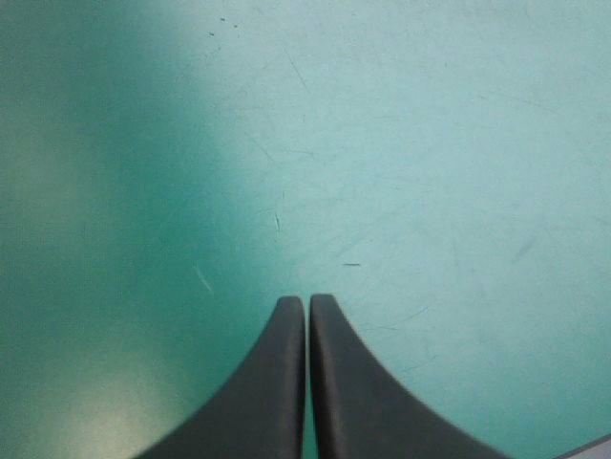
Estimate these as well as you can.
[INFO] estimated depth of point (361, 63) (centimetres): 30
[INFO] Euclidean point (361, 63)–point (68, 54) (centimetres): 19
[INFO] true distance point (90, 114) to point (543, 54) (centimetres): 28
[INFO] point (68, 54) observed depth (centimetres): 30
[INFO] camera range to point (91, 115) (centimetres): 29
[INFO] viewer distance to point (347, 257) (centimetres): 27
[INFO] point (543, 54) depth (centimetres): 30
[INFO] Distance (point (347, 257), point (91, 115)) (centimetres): 18
